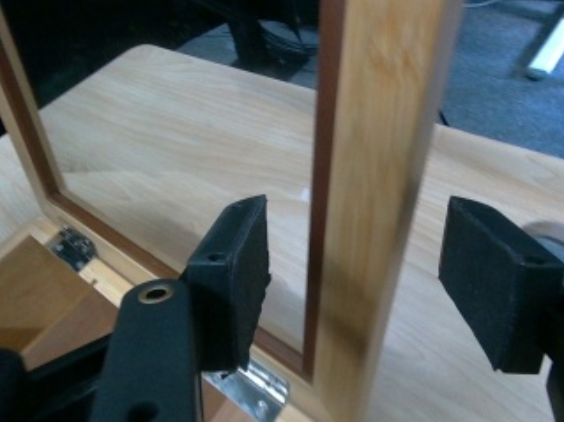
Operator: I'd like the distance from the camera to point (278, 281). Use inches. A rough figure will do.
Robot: 11
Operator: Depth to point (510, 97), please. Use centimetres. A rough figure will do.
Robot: 115
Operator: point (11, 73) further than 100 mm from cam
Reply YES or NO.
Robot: YES
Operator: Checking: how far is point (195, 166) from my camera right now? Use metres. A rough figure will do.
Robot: 0.36
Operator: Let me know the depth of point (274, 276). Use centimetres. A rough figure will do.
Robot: 27
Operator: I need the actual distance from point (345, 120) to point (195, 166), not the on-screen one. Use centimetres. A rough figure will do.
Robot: 29
